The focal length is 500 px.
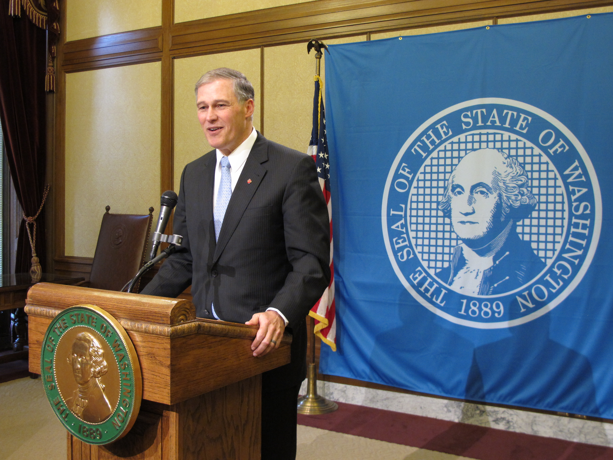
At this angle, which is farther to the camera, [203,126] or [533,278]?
[533,278]

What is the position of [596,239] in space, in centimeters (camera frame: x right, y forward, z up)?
(167, 290, -5)

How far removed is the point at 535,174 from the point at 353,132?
120cm

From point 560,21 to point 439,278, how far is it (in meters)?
1.69

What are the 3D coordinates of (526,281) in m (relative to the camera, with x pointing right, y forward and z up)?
(1.32, 3.03, -0.31)

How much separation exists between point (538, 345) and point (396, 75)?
6.32 feet

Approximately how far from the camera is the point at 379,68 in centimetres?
340

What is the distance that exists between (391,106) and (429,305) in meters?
1.34

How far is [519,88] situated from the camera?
3.07 meters

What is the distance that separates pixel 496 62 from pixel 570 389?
2016mm

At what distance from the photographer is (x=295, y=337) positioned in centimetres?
164

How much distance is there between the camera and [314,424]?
3.25 metres

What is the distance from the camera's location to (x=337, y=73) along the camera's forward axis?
3.52m

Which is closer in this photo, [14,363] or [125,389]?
[125,389]

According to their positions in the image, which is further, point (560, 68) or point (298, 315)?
point (560, 68)

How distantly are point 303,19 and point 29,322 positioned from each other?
10.6 ft

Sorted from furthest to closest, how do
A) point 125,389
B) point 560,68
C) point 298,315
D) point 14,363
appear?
1. point 14,363
2. point 560,68
3. point 298,315
4. point 125,389

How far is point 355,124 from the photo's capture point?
3482 mm

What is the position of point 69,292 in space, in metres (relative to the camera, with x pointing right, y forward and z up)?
(-0.53, 1.13, -0.14)

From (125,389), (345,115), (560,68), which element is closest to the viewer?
(125,389)

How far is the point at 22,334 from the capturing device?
4426mm

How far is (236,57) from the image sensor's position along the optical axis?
4102mm

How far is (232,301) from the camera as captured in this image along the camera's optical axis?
58.4 inches
